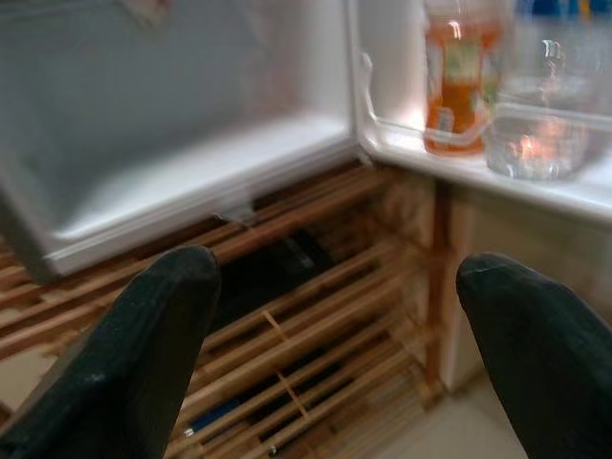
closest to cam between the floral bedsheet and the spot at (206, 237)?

can't see any floral bedsheet

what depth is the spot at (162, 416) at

72 millimetres

